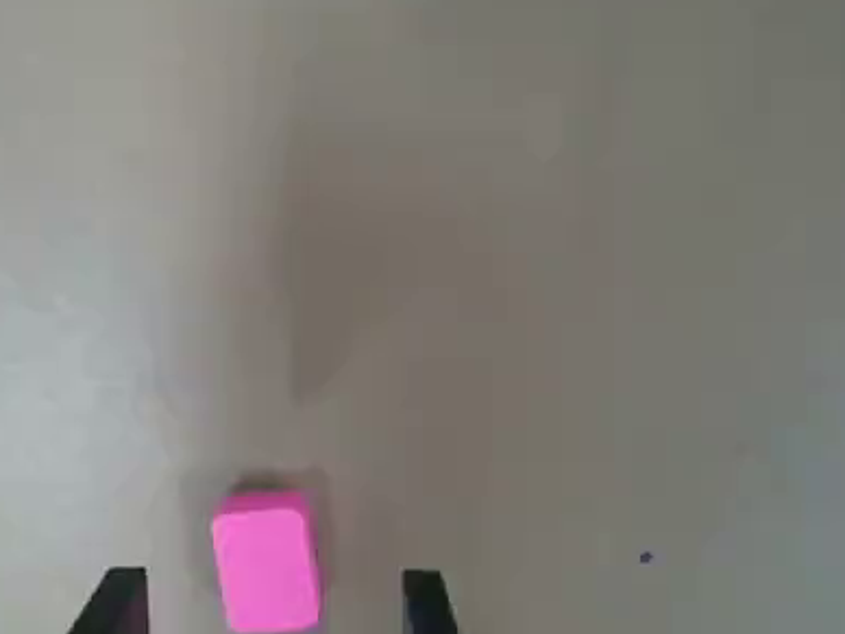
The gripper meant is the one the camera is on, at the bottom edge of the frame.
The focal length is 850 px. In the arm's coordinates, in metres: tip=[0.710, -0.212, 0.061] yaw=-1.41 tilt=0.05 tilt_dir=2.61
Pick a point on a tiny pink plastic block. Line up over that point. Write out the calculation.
Tiny pink plastic block: pixel (262, 530)
Where the gripper would land: (297, 510)
Error right in the picture ≈ -0.009 m
Error up in the picture ≈ -0.005 m
Picture right, in the arm's axes = (cos(yaw), sin(yaw)) = (cos(-1.41), sin(-1.41)) = (0.160, -0.987)
Picture up, in the arm's axes = (-sin(yaw), cos(yaw)) = (0.987, 0.160)
Move = error right · picture right + error up · picture up = -0.009 · (0.160, -0.987) + (-0.005) · (0.987, 0.160) = (-0.006, 0.008) m
Goal = tip + move = (0.710, -0.212) + (-0.006, 0.008) = (0.704, -0.204) m
Distance to move = √((-0.006)² + 0.008²) = 0.010 m
Lined up before the move (within 0.02 m)? 0.010 < 0.02, so yes
